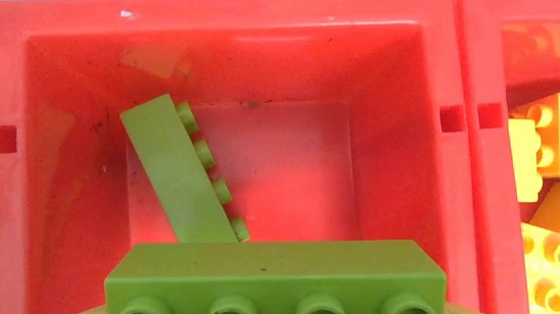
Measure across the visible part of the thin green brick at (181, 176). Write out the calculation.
Actual span ≈ 2.3 cm
Edge pixels: (154, 190), (213, 162)
Span in the image = √((213 - 154)² + (190 - 162)²) = 65 px
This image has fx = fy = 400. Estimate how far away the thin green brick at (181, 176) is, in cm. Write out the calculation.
Depth = focal length · actual span / span in the image = 400 · 2.3 / 65 = 14.2 cm
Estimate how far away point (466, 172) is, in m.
0.103
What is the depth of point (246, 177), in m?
0.175
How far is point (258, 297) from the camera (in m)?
0.065
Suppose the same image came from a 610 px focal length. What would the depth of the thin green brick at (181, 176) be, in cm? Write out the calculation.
Depth = focal length · actual span / span in the image = 610 · 2.3 / 65 = 21.6 cm
